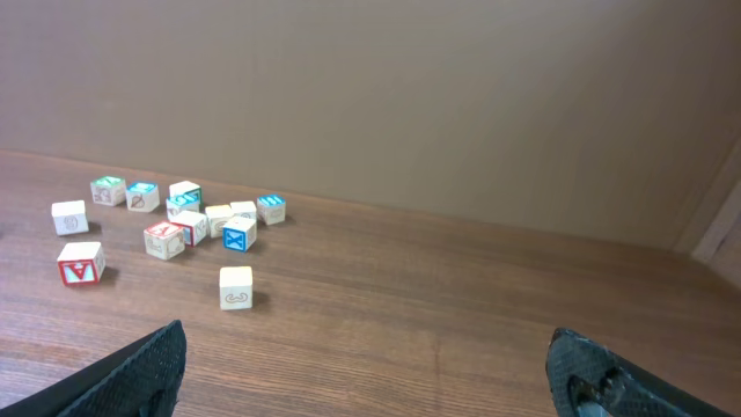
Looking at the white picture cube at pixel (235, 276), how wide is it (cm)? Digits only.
2.9
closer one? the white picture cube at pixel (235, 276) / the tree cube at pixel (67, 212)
white picture cube
